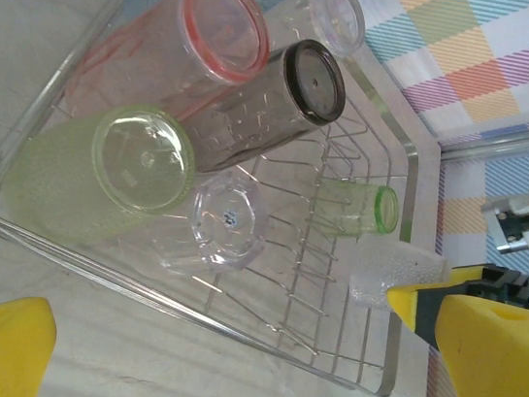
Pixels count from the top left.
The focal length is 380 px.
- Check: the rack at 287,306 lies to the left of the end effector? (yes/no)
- No.
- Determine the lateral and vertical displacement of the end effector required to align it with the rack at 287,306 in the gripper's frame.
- Right by 2 in, down by 10 in.
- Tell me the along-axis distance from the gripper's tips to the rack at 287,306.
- 10 in.
